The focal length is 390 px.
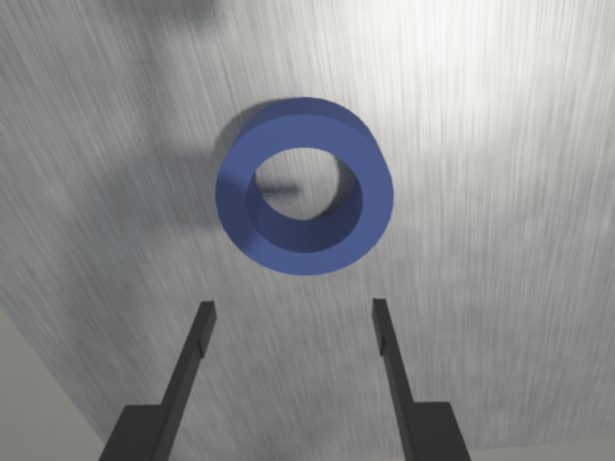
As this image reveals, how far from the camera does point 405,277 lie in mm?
341

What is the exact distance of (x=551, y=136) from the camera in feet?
0.91

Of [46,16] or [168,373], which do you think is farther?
[168,373]

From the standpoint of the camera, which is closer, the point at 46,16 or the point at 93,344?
the point at 46,16

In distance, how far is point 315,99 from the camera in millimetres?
260

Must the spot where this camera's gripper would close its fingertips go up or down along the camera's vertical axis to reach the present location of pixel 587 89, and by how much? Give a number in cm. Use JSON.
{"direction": "up", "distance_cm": 12.9}

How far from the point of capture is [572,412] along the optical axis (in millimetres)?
432

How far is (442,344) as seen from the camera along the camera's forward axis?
1.251 ft

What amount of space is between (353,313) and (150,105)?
0.24 metres

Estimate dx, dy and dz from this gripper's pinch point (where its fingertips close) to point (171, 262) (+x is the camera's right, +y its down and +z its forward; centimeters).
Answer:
(-11.1, -0.7, 16.3)

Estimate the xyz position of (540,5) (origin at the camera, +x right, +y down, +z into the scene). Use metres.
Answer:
(0.141, -0.137, 0.236)

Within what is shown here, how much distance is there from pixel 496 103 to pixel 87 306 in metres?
0.38

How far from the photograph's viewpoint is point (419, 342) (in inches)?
14.98

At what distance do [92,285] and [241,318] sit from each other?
0.448 feet

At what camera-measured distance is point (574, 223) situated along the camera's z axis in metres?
0.31

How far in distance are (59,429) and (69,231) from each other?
2.11m

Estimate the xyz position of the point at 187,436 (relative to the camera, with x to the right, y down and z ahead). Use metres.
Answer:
(-0.143, 0.246, 0.464)

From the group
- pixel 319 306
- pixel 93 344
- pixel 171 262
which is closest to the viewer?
pixel 171 262

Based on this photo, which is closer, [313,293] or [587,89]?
[587,89]

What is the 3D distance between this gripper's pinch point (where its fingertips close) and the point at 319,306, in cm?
19.0

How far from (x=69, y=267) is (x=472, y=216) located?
34.4 cm

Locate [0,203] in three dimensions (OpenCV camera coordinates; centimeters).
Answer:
(-24.4, -2.2, 30.9)

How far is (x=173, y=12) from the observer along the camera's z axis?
0.24 meters

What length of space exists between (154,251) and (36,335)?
17.0 centimetres

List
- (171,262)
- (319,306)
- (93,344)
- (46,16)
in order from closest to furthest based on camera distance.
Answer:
(46,16) < (171,262) < (319,306) < (93,344)

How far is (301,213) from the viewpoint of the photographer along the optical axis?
310 mm
